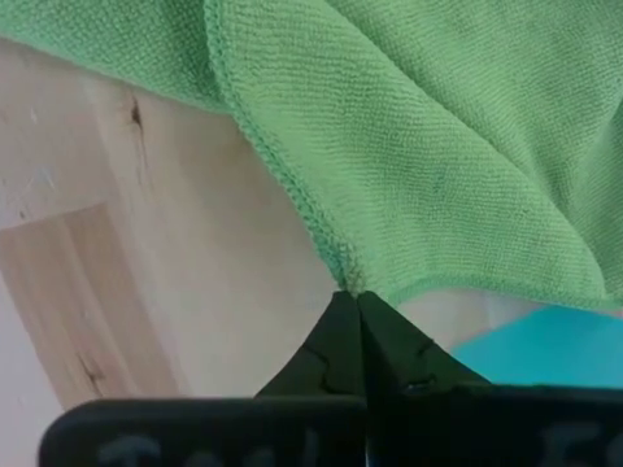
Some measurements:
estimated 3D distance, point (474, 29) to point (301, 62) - 7 centimetres
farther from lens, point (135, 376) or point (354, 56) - Point (135, 376)
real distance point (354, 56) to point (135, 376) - 14 centimetres
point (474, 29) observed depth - 16 centimetres
